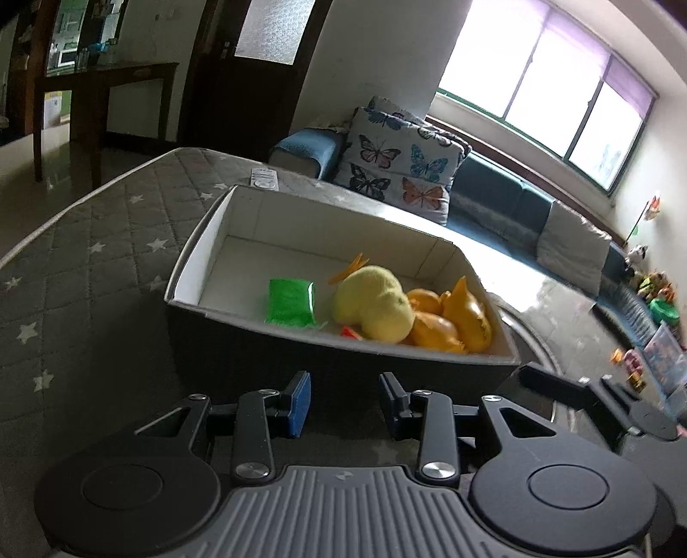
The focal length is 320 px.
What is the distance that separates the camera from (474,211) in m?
1.833

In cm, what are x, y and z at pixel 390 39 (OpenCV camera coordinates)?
(27.0, -157.9, 142.9)

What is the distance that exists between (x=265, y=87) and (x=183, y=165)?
1.891 m

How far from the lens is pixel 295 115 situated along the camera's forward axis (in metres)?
1.798

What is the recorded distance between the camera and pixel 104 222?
31.2cm

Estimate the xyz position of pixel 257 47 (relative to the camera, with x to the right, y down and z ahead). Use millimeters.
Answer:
(-656, -1900, 1755)

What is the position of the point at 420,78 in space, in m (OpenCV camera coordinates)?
(0.456, -1.366, 1.569)

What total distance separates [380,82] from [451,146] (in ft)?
2.099

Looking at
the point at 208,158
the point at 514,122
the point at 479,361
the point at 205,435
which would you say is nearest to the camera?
the point at 205,435

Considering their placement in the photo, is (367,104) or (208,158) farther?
(367,104)

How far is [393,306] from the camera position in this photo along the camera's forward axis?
0.864ft

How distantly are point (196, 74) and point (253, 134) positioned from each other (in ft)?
2.242

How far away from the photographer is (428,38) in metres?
1.391

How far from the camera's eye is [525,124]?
6.973 feet

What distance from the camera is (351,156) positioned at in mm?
1537

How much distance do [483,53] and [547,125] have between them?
0.832 meters

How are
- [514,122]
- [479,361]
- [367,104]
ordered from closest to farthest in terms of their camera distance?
[479,361], [367,104], [514,122]

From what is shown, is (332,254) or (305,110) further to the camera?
(305,110)

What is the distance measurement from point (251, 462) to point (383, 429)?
0.196m

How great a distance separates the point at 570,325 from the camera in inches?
20.26

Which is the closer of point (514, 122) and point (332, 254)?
point (332, 254)

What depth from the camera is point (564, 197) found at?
2067 millimetres

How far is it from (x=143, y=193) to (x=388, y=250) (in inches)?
14.35
